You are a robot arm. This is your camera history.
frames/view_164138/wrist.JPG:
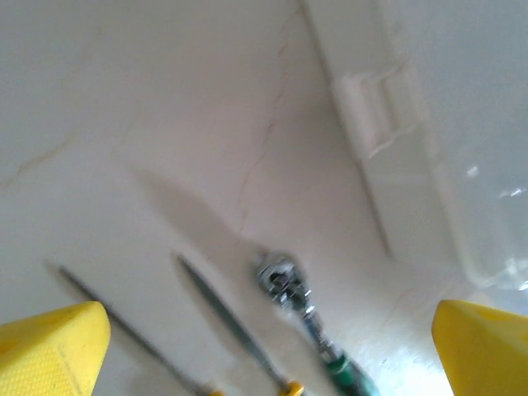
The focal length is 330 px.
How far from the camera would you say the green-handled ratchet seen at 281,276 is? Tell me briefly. Depth: 0.198 m.
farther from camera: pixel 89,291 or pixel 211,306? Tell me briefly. pixel 211,306
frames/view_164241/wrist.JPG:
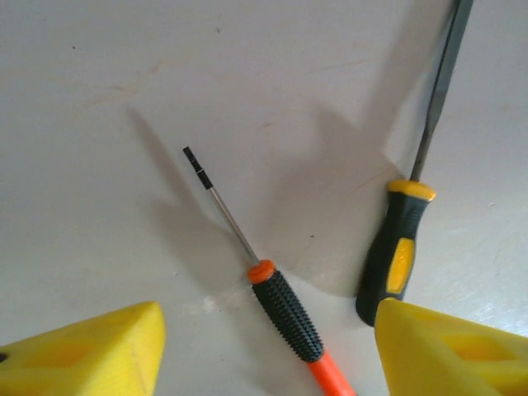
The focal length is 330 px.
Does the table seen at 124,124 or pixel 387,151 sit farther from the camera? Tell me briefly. It's pixel 387,151.
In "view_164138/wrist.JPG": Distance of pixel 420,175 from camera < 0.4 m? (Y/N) Y
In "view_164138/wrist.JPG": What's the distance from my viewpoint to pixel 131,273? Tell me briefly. Estimated at 0.177 m.
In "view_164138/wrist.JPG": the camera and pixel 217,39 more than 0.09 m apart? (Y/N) Y
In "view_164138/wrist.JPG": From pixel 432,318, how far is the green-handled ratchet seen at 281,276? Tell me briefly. roughly 0.175 m
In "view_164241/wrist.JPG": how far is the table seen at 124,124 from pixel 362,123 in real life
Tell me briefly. Roughly 0.087 m.
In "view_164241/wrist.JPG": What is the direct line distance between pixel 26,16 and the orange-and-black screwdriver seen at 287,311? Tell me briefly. It's about 0.129 m.
